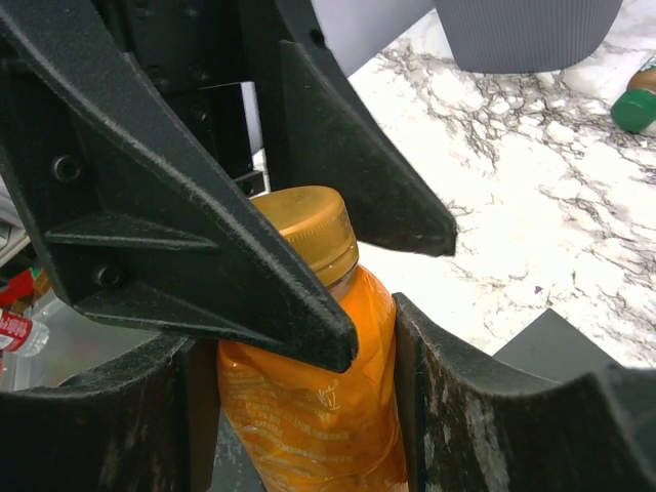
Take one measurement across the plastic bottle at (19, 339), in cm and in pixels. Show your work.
Real size: about 6.5 cm
Edges: (15, 353), (26, 318)
Size in the image = sqrt((26 - 15)^2 + (353 - 318)^2) = 37 px
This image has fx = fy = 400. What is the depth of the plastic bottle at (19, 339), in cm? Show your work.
Distance from the camera = focal length * real size / size in the image = 400 * 6.5 / 37 = 70.3 cm
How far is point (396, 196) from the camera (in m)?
0.124
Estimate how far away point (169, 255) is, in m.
0.094
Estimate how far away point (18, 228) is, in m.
2.010
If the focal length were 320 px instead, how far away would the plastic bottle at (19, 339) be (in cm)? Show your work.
Distance from the camera = focal length * real size / size in the image = 320 * 6.5 / 37 = 56.2 cm
